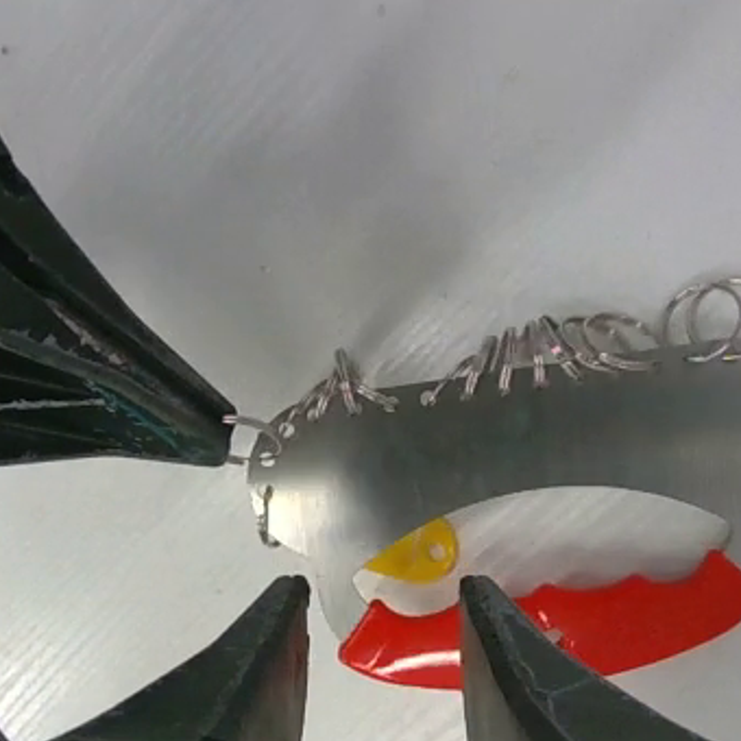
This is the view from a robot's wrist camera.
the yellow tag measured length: 2.3 centimeters.
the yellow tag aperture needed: 1.6 centimeters.
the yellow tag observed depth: 24.5 centimeters.
